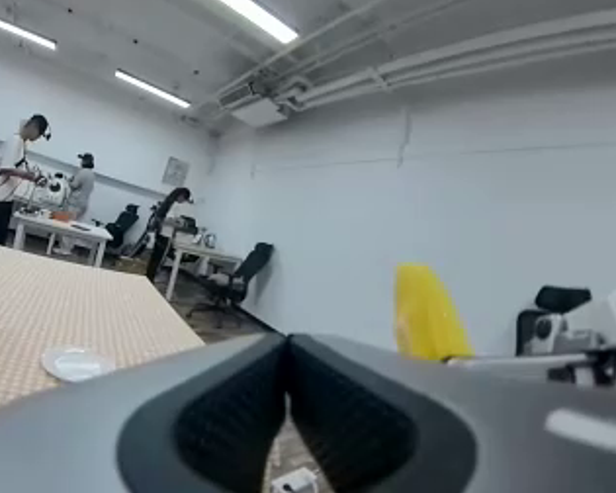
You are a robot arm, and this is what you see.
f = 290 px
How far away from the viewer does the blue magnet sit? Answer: I don't see any blue magnet in this image.
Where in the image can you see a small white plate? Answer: <73, 366>
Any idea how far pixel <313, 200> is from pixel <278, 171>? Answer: Just about 2.9 feet.
